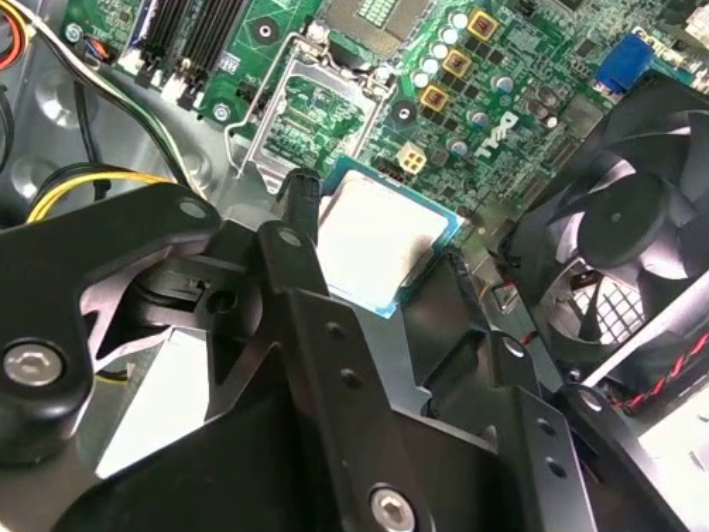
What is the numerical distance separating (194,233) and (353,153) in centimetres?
19.1

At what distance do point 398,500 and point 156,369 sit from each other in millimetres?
123

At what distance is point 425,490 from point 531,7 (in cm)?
23.3

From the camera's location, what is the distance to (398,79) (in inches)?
10.44

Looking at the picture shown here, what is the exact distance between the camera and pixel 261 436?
0.235 ft

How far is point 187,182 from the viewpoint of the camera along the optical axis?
27.5 cm

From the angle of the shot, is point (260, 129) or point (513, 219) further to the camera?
point (513, 219)

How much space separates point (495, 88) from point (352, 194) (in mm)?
158

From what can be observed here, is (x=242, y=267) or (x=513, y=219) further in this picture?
(x=513, y=219)

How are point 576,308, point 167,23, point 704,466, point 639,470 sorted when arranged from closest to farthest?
point 639,470 < point 576,308 < point 167,23 < point 704,466

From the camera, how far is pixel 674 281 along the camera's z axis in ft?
0.56

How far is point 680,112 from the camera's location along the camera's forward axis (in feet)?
0.66

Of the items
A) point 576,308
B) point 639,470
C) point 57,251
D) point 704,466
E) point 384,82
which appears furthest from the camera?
point 704,466

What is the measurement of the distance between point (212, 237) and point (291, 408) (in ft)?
0.14

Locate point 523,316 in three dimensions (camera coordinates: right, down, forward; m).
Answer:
(0.081, 0.025, 0.272)

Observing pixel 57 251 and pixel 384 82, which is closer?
pixel 57 251

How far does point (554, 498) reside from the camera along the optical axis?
0.257 feet

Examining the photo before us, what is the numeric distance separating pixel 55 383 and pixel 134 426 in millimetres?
133

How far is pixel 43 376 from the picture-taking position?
0.200 ft

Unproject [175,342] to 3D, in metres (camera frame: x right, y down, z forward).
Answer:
(-0.053, 0.023, 0.164)

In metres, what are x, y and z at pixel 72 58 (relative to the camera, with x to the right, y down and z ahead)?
(-0.125, -0.092, 0.242)

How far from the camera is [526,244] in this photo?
0.24m

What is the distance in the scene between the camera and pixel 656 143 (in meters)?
0.21
